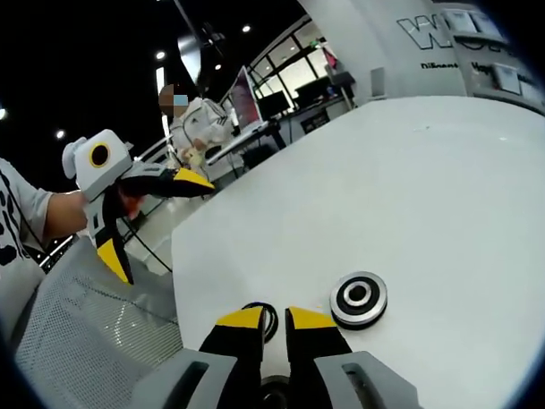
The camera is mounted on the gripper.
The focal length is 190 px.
The depth at point (377, 222) is 18.2 centimeters.
Point (413, 254) sits 12.7 centimeters from the camera.
Depth comparison of point (314, 155) and point (312, 192): the farther is point (314, 155).
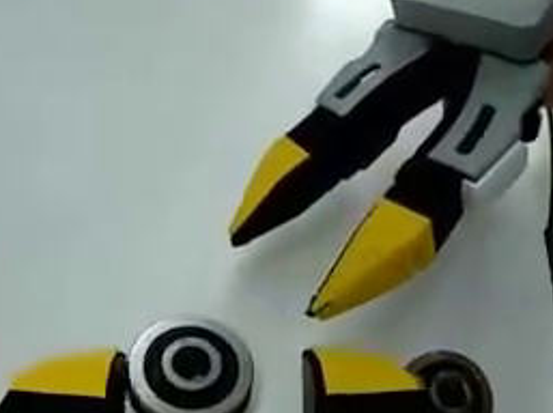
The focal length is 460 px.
The depth at point (338, 20) is 43.7 centimeters.
Point (523, 29) sits 14.9 centimeters from the camera.
Depth comparison of point (444, 325) and point (298, 222): the farther is point (298, 222).
